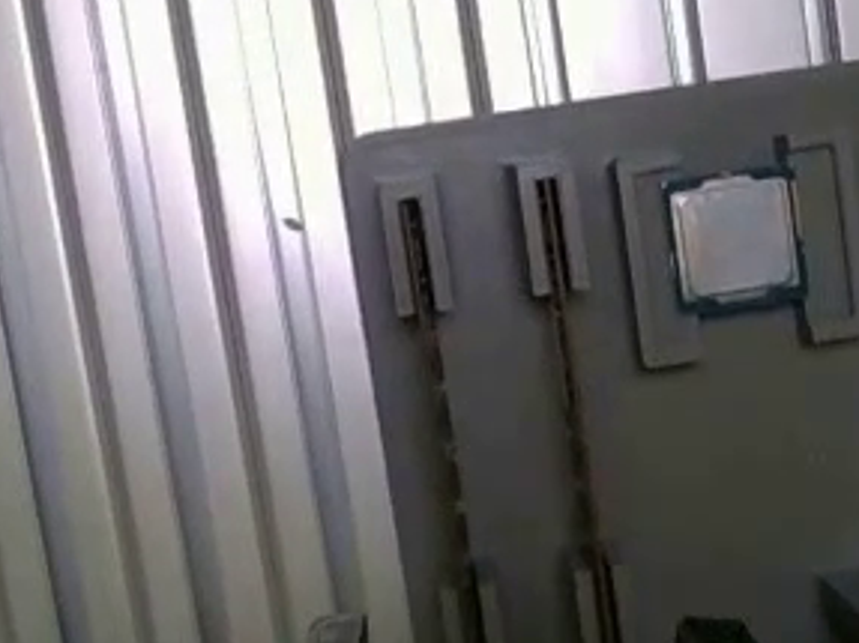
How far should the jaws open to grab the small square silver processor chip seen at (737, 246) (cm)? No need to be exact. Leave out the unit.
3

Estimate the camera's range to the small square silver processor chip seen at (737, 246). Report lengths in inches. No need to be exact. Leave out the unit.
13

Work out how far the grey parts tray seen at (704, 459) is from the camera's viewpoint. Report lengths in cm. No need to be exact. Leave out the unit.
33

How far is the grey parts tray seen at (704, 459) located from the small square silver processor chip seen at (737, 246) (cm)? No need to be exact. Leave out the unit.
6

